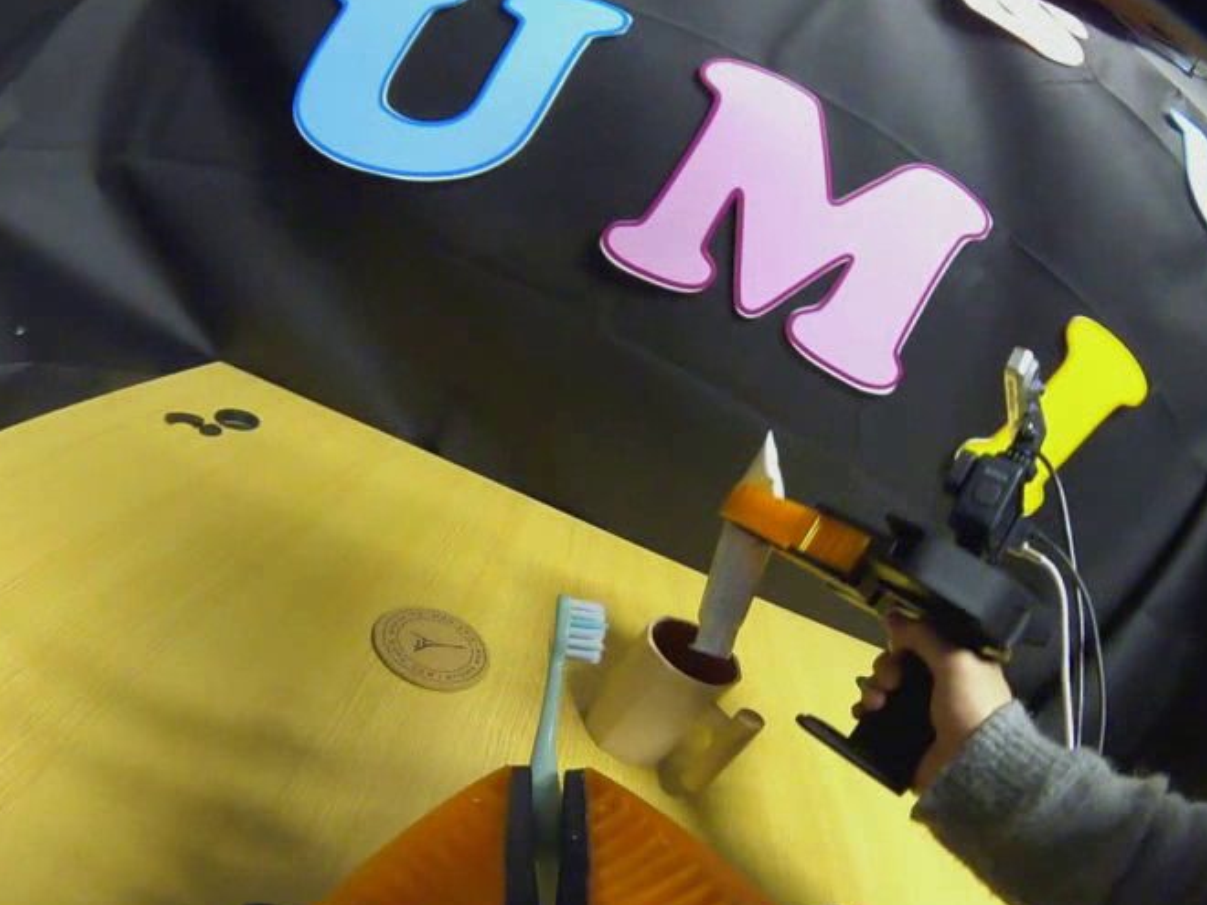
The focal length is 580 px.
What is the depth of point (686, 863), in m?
0.091
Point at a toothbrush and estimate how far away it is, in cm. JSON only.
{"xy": [576, 646], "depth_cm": 17.1}
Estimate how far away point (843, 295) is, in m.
0.504
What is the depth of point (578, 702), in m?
0.443
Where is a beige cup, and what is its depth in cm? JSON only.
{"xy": [666, 682], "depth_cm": 35.9}
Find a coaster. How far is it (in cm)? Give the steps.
Location: (430, 646)
Opposite edges: (372, 631), (486, 664)
Size in pixels = sqrt((486 - 372)^2 + (664 - 631)^2) = 119 px
Actual size ≈ 9.0 cm
Depth = focal length * actual size / size in pixels = 580 * 9.0 / 119 = 43.9 cm
